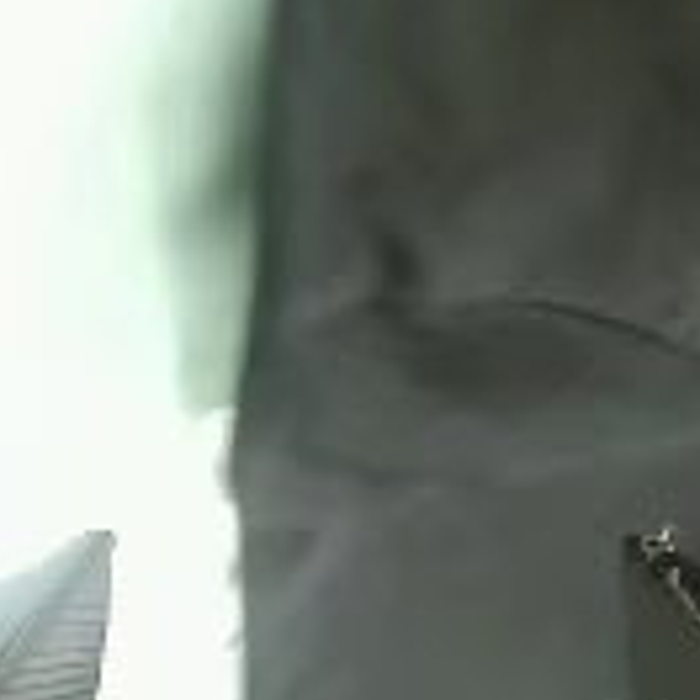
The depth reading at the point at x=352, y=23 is 193 mm.
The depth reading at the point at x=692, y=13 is 232 mm.
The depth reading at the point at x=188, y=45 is 181 mm.
